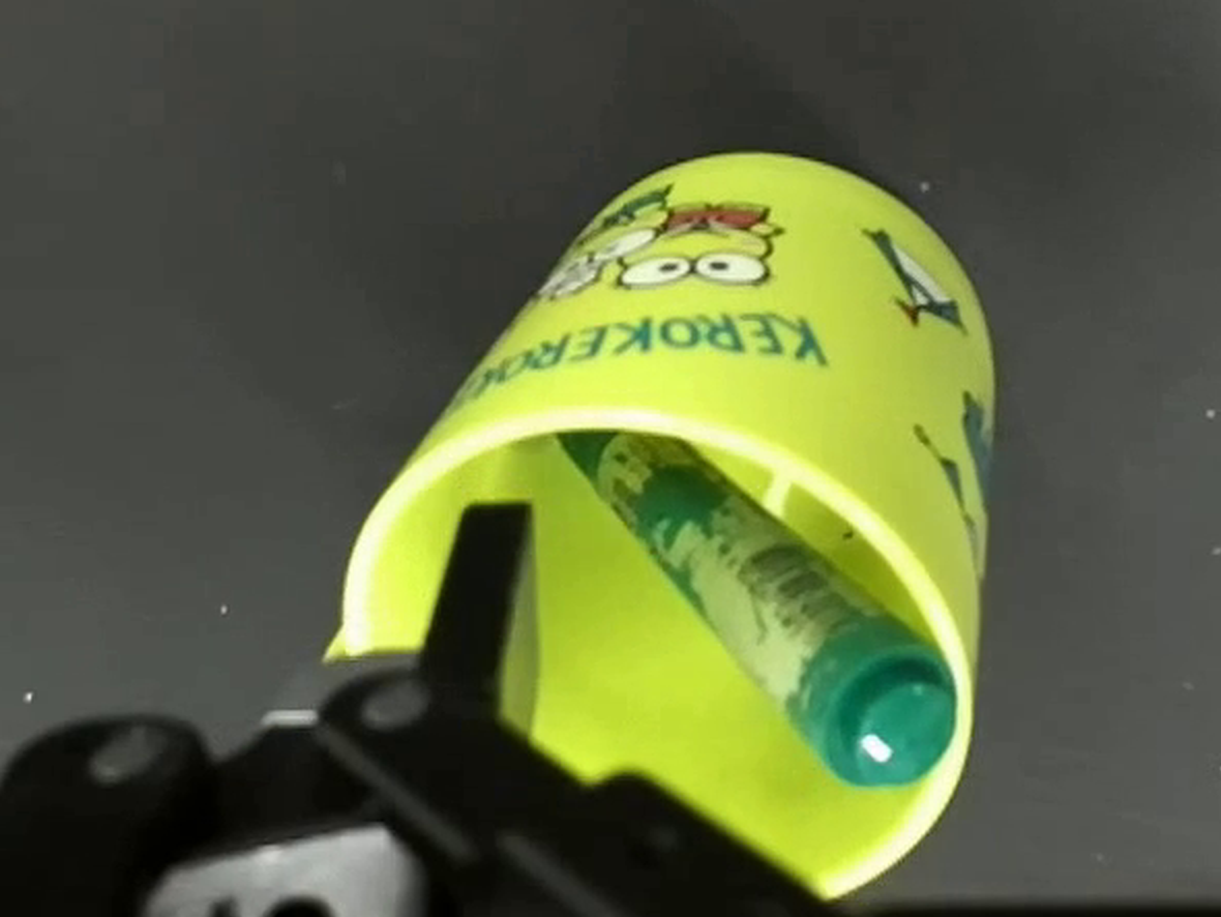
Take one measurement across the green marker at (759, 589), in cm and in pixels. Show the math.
Physical size ≈ 1.7 cm
Endpoints: (713, 631), (807, 547)
Size in pixels = √((807 − 713)² + (631 − 547)²) = 126 px
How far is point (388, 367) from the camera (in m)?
0.31
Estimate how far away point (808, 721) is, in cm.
18.6
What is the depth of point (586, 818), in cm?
9.4
